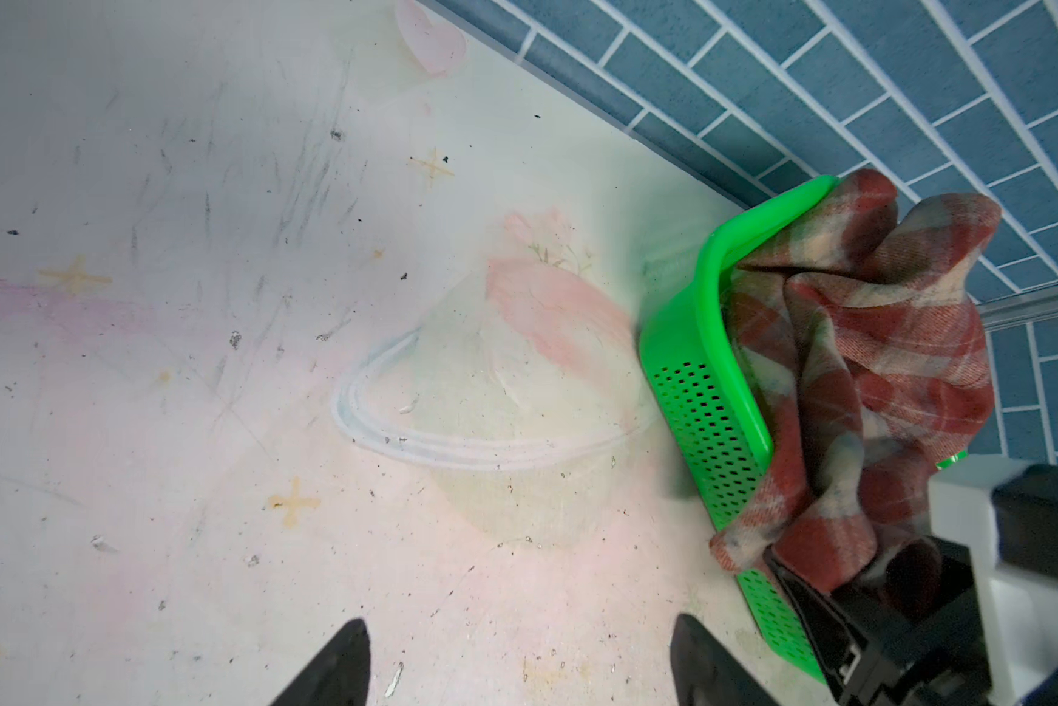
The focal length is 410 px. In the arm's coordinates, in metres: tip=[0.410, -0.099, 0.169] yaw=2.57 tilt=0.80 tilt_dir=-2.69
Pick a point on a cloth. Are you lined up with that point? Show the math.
Cloth: pixel (850, 315)
Spot straight below the gripper: (380, 542)
Error right in the picture ≈ 0.305 m
Error up in the picture ≈ 0.143 m
Picture right, in the arm's axes = (cos(yaw), sin(yaw)) = (cos(2.57), sin(2.57)) = (-0.841, 0.541)
Picture up, in the arm's axes = (-sin(yaw), cos(yaw)) = (-0.541, -0.841)
Move = error right * picture right + error up * picture up = 0.305 * (-0.841, 0.541) + 0.143 * (-0.541, -0.841) = (-0.334, 0.045) m
Goal = tip + move = (0.410, -0.099) + (-0.334, 0.045) = (0.076, -0.054) m
Distance to move = sqrt((-0.334)^2 + 0.045^2) = 0.337 m
Lined up (within 0.02 m)? 0.337 >= 0.02, so no
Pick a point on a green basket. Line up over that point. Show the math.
Green basket: pixel (705, 396)
Spot straight below the gripper: (380, 542)
Error right in the picture ≈ 0.201 m
Error up in the picture ≈ 0.084 m
Picture right, in the arm's axes = (cos(yaw), sin(yaw)) = (cos(2.57), sin(2.57)) = (-0.841, 0.541)
Picture up, in the arm's axes = (-sin(yaw), cos(yaw)) = (-0.541, -0.841)
Move = error right * picture right + error up * picture up = 0.201 * (-0.841, 0.541) + 0.084 * (-0.541, -0.841) = (-0.214, 0.038) m
Goal = tip + move = (0.410, -0.099) + (-0.214, 0.038) = (0.196, -0.061) m
Distance to move = sqrt((-0.214)^2 + 0.038^2) = 0.217 m
Lined up to begin with (within 0.02 m)? 0.217 >= 0.02, so no
